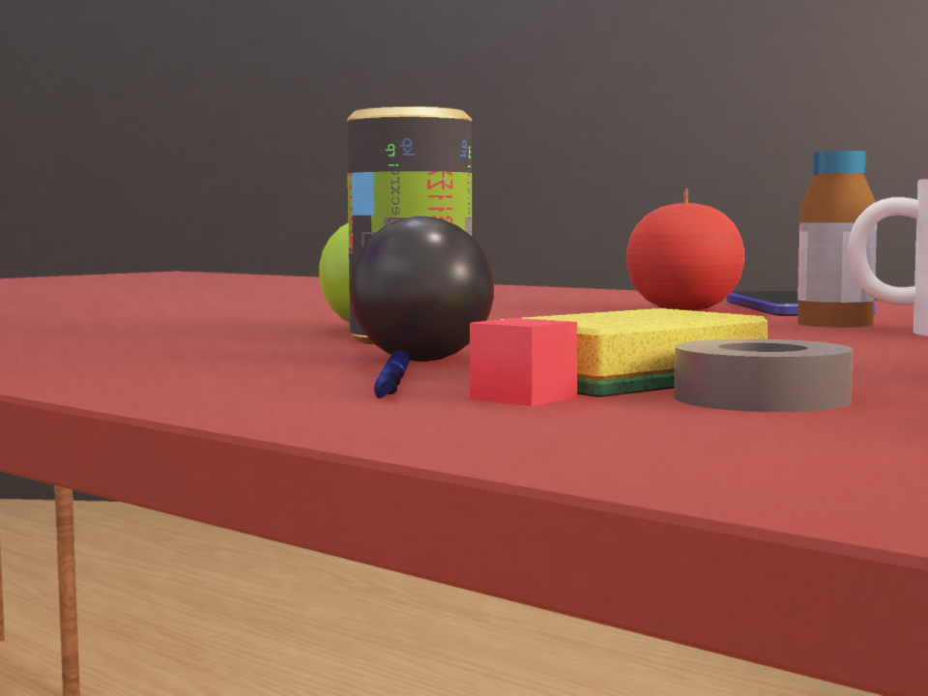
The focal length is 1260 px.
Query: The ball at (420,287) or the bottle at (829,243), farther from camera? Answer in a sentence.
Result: Out of the ball at (420,287) and the bottle at (829,243), the one further from the camera is the bottle.
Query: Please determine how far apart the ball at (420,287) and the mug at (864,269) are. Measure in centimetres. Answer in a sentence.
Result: The straight-line distance between the ball at (420,287) and the mug at (864,269) is 30.0 centimetres.
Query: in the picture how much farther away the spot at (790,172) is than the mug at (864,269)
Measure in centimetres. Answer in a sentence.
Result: Seen from the camera, the spot at (790,172) lies further off than the mug at (864,269) by about 257.2 centimetres.
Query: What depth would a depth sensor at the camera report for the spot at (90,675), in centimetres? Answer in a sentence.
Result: The range from the camera to the spot at (90,675) is 223.1 centimetres.
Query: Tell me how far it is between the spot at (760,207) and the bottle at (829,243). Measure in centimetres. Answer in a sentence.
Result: The vector from the spot at (760,207) to the bottle at (829,243) has a length of 263.9 centimetres.
